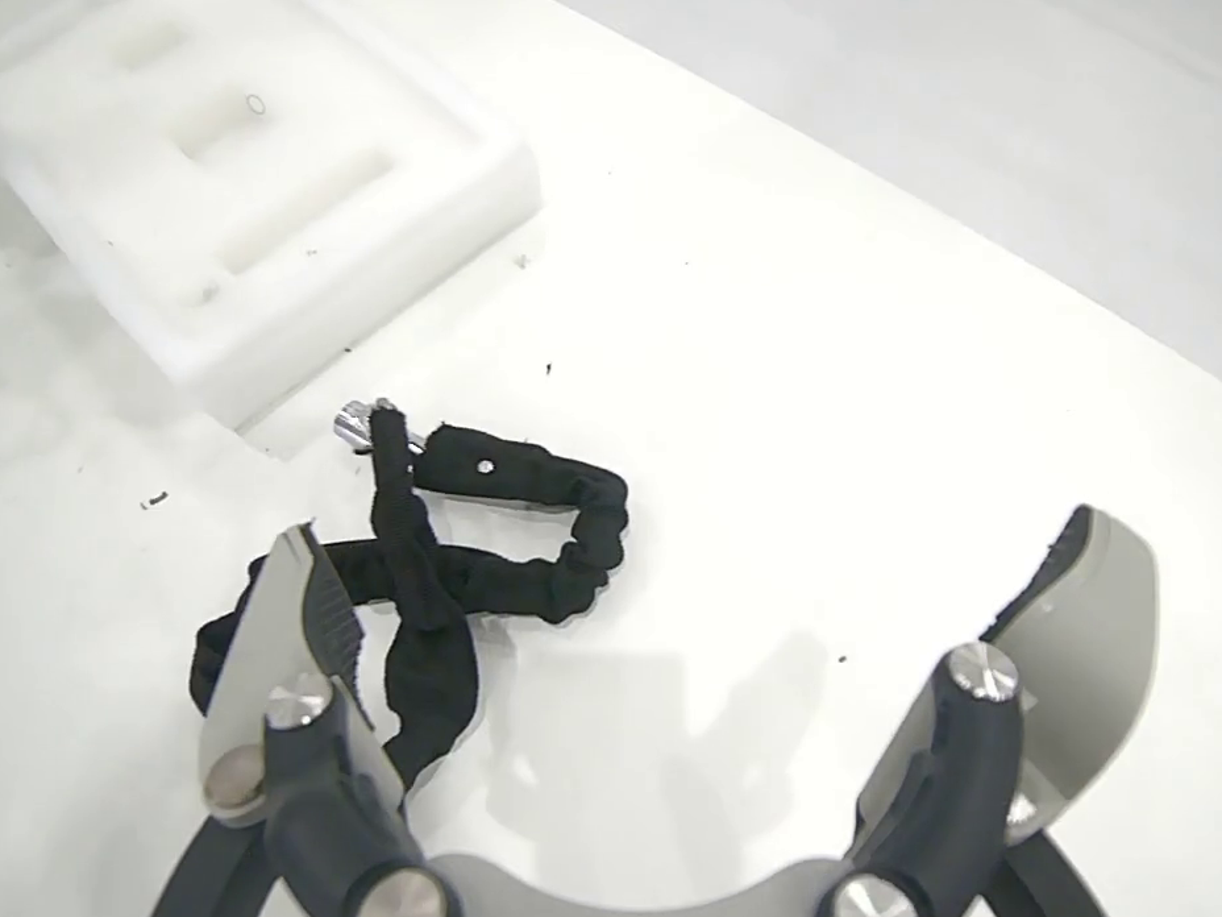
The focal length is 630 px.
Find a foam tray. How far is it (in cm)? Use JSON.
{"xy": [461, 164], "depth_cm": 30.9}
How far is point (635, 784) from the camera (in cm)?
24.9
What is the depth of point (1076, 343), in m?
0.339
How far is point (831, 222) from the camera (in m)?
0.358
